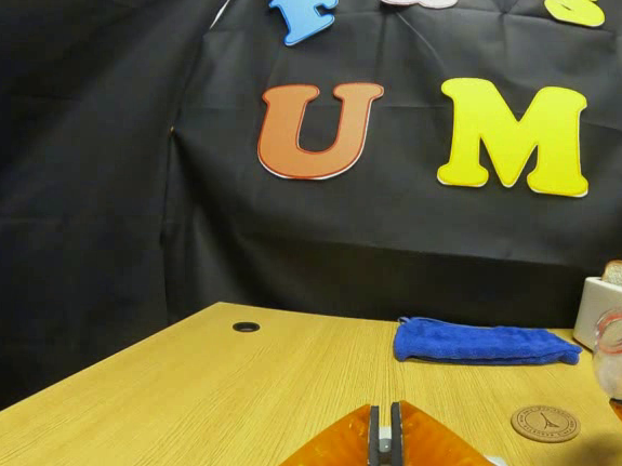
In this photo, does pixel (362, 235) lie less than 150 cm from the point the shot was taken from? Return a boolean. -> True
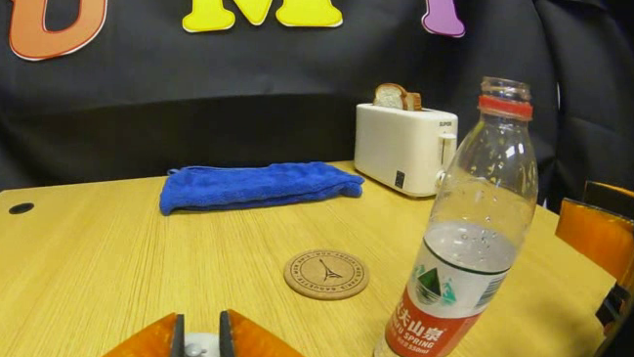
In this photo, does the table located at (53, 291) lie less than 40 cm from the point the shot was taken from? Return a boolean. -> True
